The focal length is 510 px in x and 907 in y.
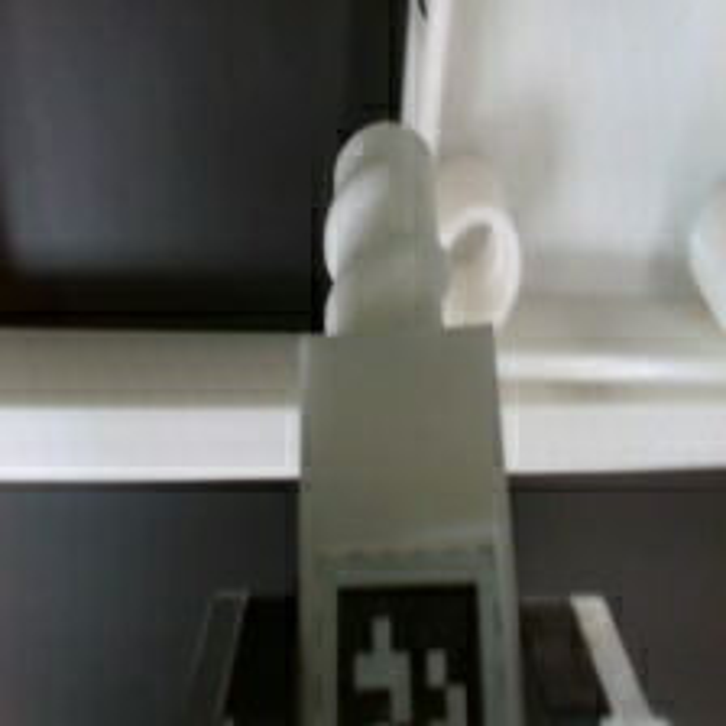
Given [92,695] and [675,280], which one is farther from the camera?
[92,695]

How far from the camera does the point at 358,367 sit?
0.077m

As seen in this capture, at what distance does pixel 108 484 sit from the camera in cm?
23.8

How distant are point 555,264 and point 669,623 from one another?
173 mm

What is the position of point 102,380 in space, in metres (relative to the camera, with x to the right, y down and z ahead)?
(-0.102, 0.005, 0.198)

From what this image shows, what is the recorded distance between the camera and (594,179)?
0.202m

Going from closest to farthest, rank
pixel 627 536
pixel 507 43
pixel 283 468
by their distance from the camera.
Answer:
pixel 507 43
pixel 283 468
pixel 627 536

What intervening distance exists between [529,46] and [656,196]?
6.7 cm

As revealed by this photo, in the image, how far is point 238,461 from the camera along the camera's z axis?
201 mm

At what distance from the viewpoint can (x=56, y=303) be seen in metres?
0.208

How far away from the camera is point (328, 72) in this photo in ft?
0.608

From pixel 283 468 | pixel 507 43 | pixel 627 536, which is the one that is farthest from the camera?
pixel 627 536

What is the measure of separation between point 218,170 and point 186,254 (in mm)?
25

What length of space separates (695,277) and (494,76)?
0.336ft

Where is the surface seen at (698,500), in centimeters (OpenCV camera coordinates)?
(17.4, 4.3, 27.1)

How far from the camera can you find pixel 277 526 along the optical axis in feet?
0.831

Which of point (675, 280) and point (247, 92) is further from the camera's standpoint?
point (675, 280)

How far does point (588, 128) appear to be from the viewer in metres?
0.195

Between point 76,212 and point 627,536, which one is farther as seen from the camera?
point 627,536

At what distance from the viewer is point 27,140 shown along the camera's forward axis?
0.186 meters

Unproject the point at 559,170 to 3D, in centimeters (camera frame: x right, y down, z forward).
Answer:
(7.4, -4.1, 20.0)

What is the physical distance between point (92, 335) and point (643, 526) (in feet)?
0.894

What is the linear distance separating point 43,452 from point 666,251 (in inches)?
9.91
